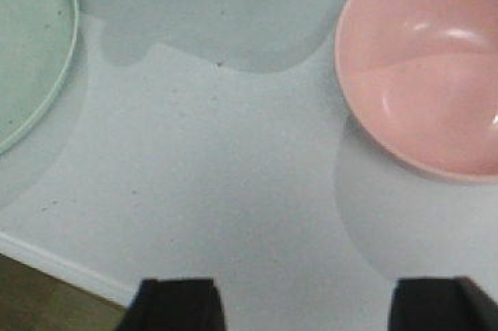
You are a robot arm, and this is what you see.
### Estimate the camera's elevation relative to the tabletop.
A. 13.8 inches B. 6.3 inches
A

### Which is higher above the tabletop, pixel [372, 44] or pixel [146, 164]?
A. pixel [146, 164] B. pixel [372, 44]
B

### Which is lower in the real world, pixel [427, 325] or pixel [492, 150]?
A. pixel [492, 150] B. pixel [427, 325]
A

